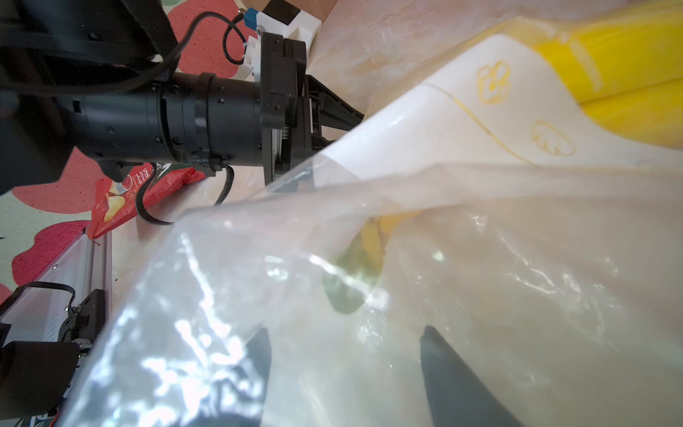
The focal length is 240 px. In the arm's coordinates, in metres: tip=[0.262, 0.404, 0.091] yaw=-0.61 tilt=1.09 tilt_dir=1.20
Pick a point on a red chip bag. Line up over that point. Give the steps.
Red chip bag: pixel (115, 194)
Going straight down, the gripper lands at: (393, 353)
Error right in the picture ≈ -0.397 m
Error up in the picture ≈ 0.200 m
Picture right, in the arm's axes = (cos(yaw), sin(yaw)) = (cos(-0.61), sin(-0.61)) = (0.820, -0.573)
Picture up, in the arm's axes = (-sin(yaw), cos(yaw)) = (0.573, 0.820)
Move = error right · picture right + error up · picture up = -0.397 · (0.820, -0.573) + 0.200 · (0.573, 0.820) = (-0.211, 0.391) m
New position = tip + move = (0.262, 0.404) + (-0.211, 0.391) = (0.051, 0.795) m
Length of the move = √((-0.211)² + 0.391²) = 0.444 m
Lined up to begin with (within 0.02 m)? 0.444 ≥ 0.02, so no
